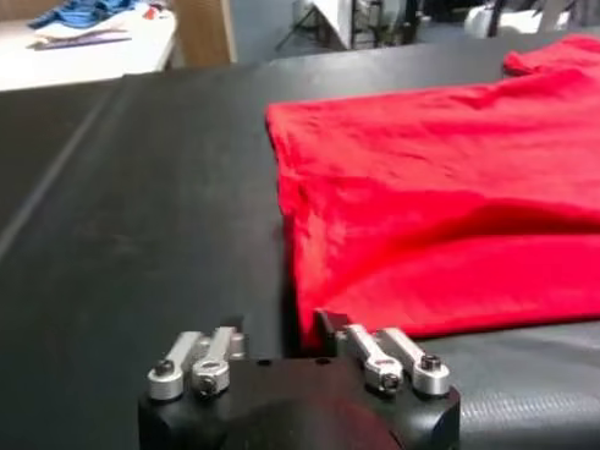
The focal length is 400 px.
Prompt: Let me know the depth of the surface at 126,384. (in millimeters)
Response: 219 mm

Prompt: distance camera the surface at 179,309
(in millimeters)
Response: 260 mm

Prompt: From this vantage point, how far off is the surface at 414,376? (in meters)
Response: 0.161 m

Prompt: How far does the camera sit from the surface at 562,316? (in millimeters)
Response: 266 mm

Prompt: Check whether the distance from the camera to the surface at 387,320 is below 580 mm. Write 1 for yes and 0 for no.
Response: 1

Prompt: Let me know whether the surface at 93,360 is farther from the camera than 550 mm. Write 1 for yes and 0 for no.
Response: 0

